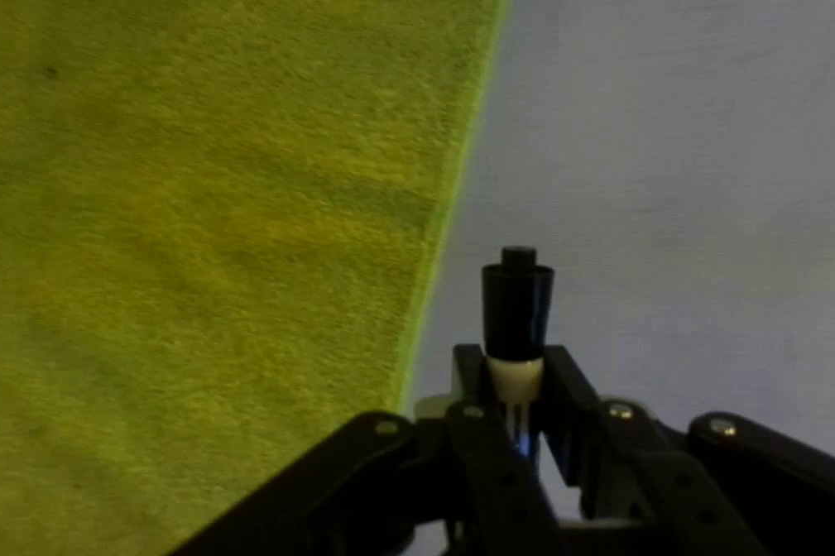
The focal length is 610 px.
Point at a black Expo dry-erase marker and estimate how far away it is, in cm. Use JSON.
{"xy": [515, 280], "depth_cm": 15.0}
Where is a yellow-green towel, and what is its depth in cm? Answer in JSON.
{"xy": [165, 166], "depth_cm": 24.3}
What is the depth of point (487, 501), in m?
0.092
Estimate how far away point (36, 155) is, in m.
0.249
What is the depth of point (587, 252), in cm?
22.9
